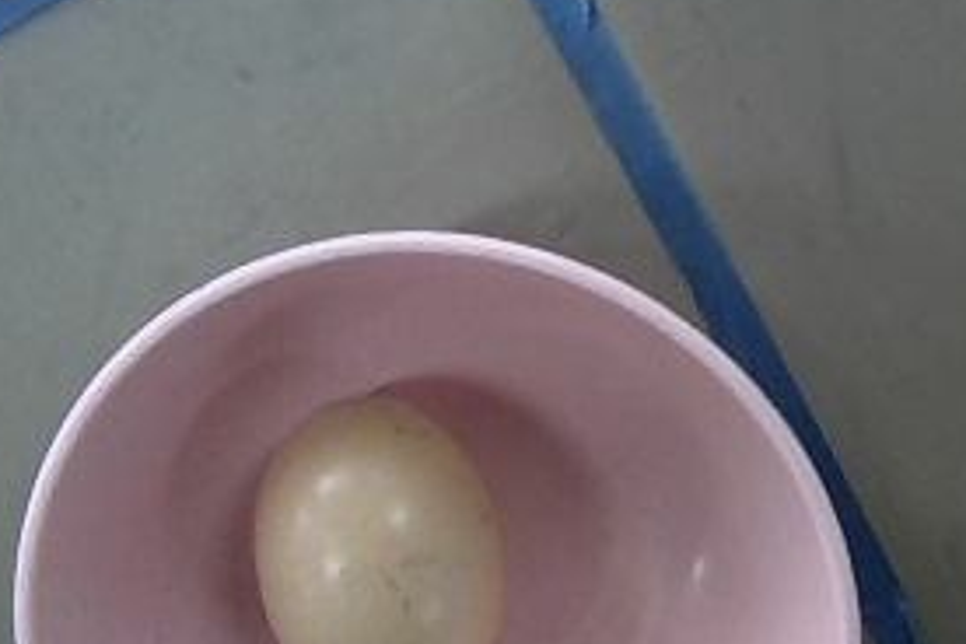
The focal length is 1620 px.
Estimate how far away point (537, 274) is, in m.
0.261
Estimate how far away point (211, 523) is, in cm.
29.8
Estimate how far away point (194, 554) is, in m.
0.298
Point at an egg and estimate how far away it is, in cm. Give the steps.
Position in the image: (376, 516)
Edges: (260, 586), (500, 538)
Size in the image = sqrt((500 - 260)^2 + (586 - 538)^2) = 245 px
Physical size ≈ 4.3 cm
Distance = focal length * physical size / size in the image = 1620 * 4.3 / 245 = 28.4 cm
